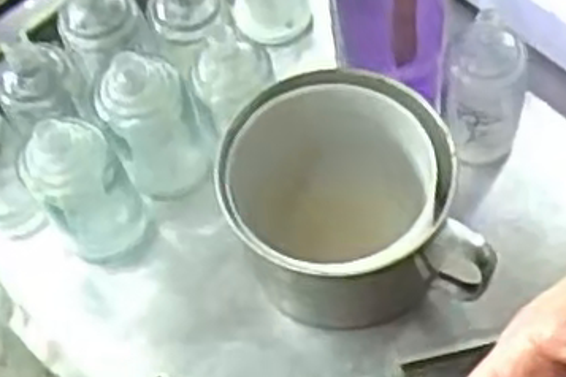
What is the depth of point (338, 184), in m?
0.617
